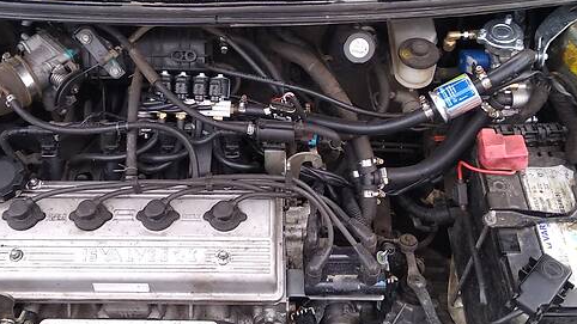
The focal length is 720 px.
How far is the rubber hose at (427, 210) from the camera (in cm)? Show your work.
Edge pixels: (396, 198), (458, 212)
Real size ~ 9.3 cm
Apparent size = sqrt((458 - 396)**2 + (212 - 198)**2) = 64 px
Depth = focal length * real size / apparent size = 720 * 9.3 / 64 = 104.6 cm
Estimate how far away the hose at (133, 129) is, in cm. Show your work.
Edge pixels: (136, 66), (130, 180)
Real size ~ 15.9 cm
Apparent size = sqrt((136 - 130)**2 + (180 - 66)**2) = 114 px
Depth = focal length * real size / apparent size = 720 * 15.9 / 114 = 100.4 cm
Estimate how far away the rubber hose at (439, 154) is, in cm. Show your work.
Edge pixels: (384, 185), (490, 120)
Real size ~ 17.3 cm
Apparent size = sqrt((490 - 384)**2 + (185 - 120)**2) = 124 px
Depth = focal length * real size / apparent size = 720 * 17.3 / 124 = 100.5 cm
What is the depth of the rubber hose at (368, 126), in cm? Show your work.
Edge pixels: (307, 123), (432, 115)
Real size ~ 17.4 cm
Apparent size = sqrt((432 - 307)**2 + (123 - 115)**2) = 125 px
Depth = focal length * real size / apparent size = 720 * 17.4 / 125 = 100.2 cm
